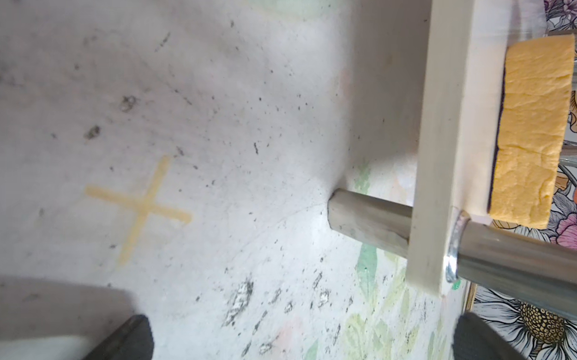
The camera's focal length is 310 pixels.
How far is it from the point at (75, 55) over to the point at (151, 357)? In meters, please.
0.082 meters
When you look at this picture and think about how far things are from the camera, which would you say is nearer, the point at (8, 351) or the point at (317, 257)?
the point at (8, 351)
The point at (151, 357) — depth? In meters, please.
0.100 meters
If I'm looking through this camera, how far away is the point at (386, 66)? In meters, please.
0.201 meters
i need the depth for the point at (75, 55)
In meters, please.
0.078 meters
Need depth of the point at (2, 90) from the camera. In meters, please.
0.070 meters
